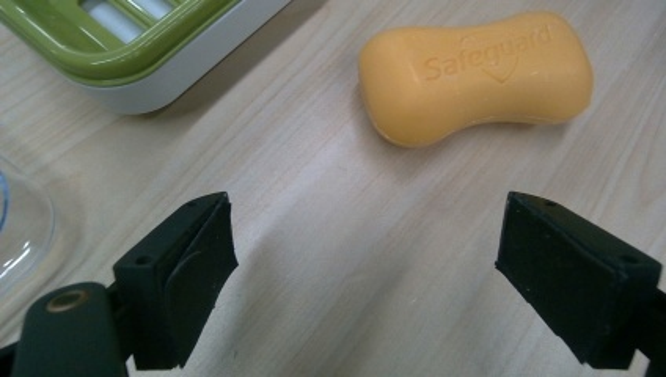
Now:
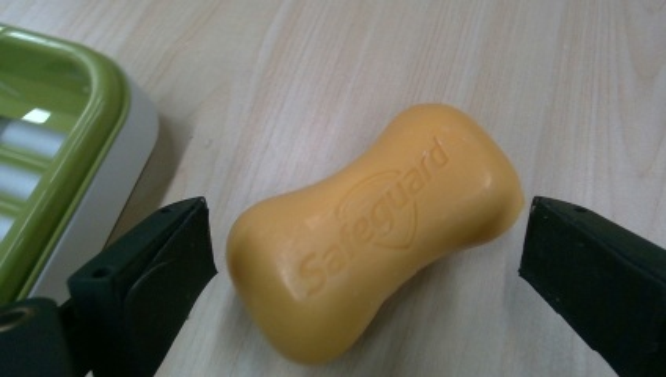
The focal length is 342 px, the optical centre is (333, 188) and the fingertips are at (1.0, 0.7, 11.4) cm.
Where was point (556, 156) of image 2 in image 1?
[618, 105]
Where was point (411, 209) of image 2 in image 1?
[513, 59]
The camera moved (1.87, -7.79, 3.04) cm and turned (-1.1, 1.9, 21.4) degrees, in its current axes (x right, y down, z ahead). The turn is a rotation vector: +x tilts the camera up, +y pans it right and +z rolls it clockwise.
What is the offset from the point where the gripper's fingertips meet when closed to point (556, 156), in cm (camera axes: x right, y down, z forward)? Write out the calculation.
In image 1: (618, 105)
Lens distortion: small
Without the rotation = (618, 105) rotated by (1.1, -1.9, -21.4) degrees = (552, 6)
Parallax in y = 6 - 156 = -150 px
Pixels from centre = 6 - 188 = -182 px
Depth = (focal length * move down - pixels from centre * move ahead) / parallax = (342 * (-7.79) - (-182) * 3.04) / (-150) = (-2664.18 - (-553.28)) / (-150) = -2110.9 / (-150) = 14.1 cm
Right of the camera = (x - centre x) * depth / focal length = (556 - 333) * 14.1 / 342 = 9.2 cm
Down from the camera = (y - centre y) * depth / focal length = (156 - 188) * 14.1 / 342 = -1.3 cm
From the fingertips = (right, down, depth) - fingertips = (9.2, -1.3, 14.1) - (1.0, 0.7, 11.4) = (8.2, -2.0, 2.7) cm
Between the fingers? no
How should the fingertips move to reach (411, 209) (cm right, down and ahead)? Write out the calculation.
In image 1: (513, 59)
Lens distortion: small
Without the rotation = (513, 59) rotated by (1.1, -1.9, -21.4) degrees = (441, -1)
Parallax in y = -1 - 209 = -210 px
Pixels from centre = -1 - 188 = -189 px
Depth = (focal length * move down - pixels from centre * move ahead) / parallax = (342 * (-7.79) - (-189) * 3.04) / (-210) = (-2664.18 - (-574.56)) / (-210) = -2089.62 / (-210) = 10.0 cm
Right of the camera = (x - centre x) * depth / focal length = (411 - 333) * 10.0 / 342 = 2.3 cm
Down from the camera = (y - centre y) * depth / focal length = (209 - 188) * 10.0 / 342 = 0.6 cm
From the fingertips = (right, down, depth) - fingertips = (2.3, 0.6, 10.0) - (1.0, 0.7, 11.4) = (1.3, -0.1, -1.4) cm
Between the fingers? yes
